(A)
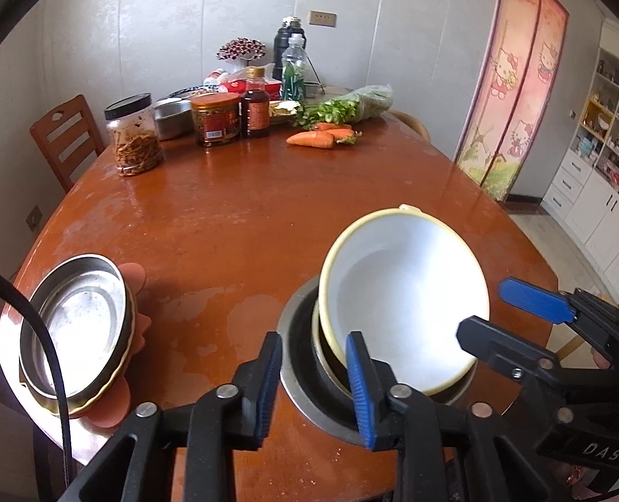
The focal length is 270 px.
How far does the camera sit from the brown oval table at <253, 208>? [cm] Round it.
34
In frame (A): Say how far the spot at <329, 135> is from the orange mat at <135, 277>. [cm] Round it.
41
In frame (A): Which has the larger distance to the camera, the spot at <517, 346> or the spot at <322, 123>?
spot at <322, 123>
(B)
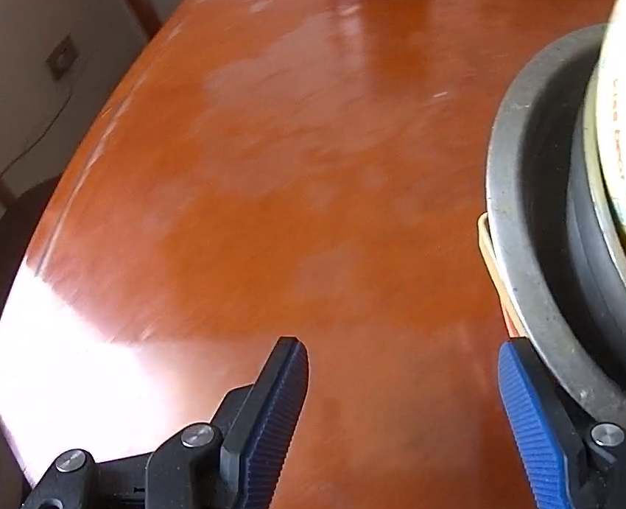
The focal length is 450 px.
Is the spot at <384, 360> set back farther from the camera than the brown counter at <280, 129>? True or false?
false
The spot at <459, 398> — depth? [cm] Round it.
14
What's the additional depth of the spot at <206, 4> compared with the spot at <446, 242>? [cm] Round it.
16
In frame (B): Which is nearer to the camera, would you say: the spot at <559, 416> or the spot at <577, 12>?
spot at <559, 416>
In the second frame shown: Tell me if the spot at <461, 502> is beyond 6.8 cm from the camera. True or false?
true
